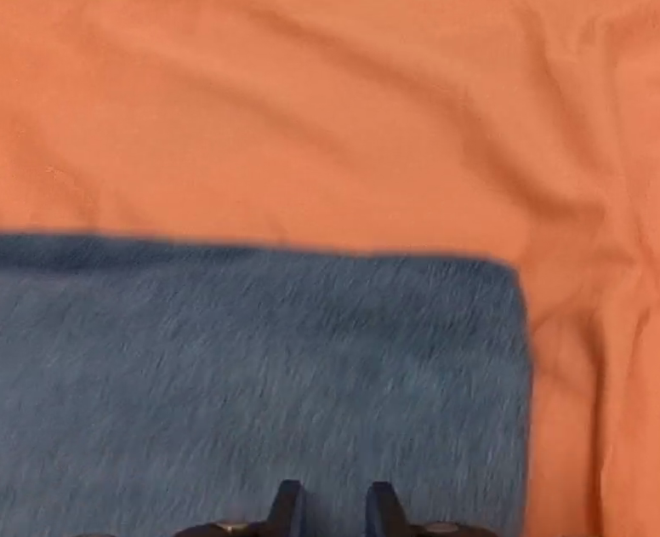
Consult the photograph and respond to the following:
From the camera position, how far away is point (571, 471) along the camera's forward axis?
187mm

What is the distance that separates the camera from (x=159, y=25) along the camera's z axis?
0.40 m

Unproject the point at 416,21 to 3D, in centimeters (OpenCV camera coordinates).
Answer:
(4.9, -14.5, 34.9)

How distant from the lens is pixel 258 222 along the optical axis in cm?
27.5

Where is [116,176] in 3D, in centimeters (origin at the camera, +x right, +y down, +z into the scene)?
(-10.9, -4.9, 31.1)

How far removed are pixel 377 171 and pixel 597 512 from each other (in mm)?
172

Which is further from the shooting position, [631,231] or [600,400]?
[631,231]

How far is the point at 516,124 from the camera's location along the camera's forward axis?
0.28 m

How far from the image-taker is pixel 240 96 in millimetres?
331

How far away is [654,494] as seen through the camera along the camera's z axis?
17.9 cm

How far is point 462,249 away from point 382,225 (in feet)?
0.12

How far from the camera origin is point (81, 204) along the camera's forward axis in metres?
0.30

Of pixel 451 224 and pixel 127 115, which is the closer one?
pixel 451 224

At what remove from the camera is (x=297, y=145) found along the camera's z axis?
30.0 centimetres

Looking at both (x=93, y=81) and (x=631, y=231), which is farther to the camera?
(x=93, y=81)

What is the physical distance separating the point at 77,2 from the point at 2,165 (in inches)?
7.29
